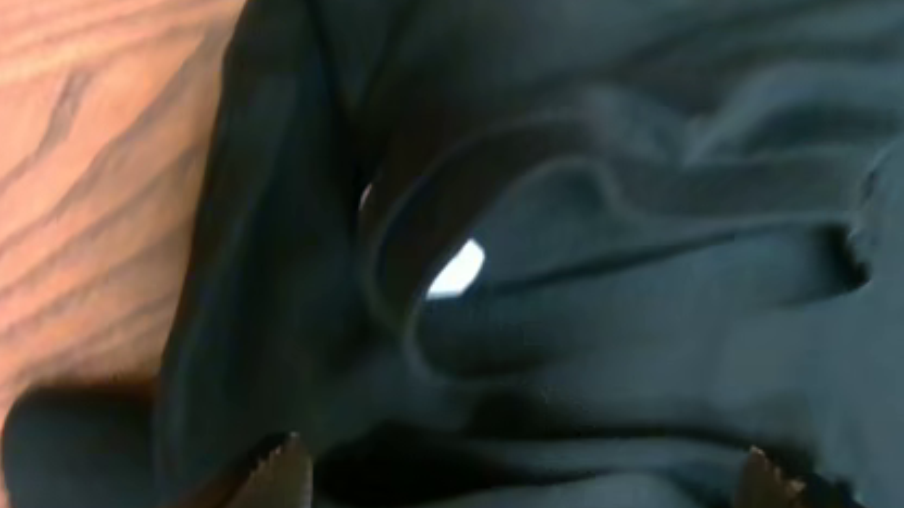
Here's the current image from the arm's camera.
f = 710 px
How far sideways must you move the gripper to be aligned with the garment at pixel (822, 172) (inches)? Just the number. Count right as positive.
3.0
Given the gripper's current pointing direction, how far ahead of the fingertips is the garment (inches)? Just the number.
3.9
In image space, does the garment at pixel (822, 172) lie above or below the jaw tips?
above
